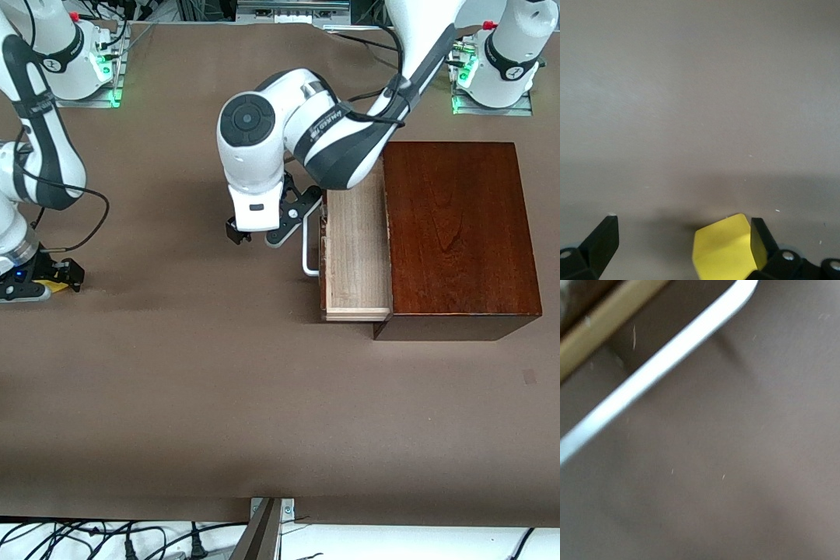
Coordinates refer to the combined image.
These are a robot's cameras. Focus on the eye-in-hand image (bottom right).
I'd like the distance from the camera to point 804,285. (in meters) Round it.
approx. 0.28 m
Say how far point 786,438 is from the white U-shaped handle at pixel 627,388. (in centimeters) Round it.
approx. 17 cm
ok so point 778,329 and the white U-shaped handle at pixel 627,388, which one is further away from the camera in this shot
point 778,329
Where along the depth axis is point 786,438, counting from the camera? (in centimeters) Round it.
approx. 30 cm
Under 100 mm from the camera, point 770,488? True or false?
false
